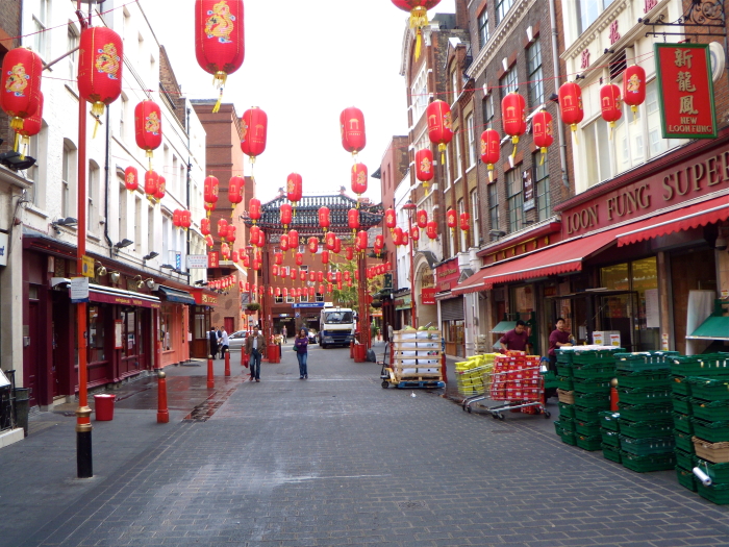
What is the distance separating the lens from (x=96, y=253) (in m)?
16.8

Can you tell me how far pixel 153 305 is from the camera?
1927 cm

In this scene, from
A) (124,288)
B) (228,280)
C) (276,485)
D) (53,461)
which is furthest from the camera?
(228,280)

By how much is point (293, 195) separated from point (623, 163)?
9.67 meters

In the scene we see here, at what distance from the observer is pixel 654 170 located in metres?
12.2

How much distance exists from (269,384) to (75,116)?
9.19 meters

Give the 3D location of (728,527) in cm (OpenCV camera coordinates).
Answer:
(304, 212, 524)

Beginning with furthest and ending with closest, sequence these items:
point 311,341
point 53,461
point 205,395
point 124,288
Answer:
point 311,341 > point 124,288 > point 205,395 > point 53,461

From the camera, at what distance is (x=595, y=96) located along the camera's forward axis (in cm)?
1520

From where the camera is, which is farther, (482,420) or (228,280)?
(228,280)

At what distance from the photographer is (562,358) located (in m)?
8.83

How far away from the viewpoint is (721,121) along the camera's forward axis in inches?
406

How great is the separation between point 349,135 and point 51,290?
7.39 m

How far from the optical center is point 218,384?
62.8ft

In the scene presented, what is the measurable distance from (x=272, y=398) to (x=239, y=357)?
21.9 metres

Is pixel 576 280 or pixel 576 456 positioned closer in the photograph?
pixel 576 456

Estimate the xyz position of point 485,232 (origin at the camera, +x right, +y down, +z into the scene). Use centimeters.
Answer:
(456, -153, 2358)

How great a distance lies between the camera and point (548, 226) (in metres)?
17.2

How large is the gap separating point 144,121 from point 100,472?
7990 mm

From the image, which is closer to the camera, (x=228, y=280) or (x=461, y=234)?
(x=461, y=234)

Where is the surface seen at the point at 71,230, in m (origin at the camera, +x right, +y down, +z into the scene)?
(-7.01, -1.02, 14.99)

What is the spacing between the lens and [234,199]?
17984mm

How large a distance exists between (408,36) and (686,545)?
3297 centimetres
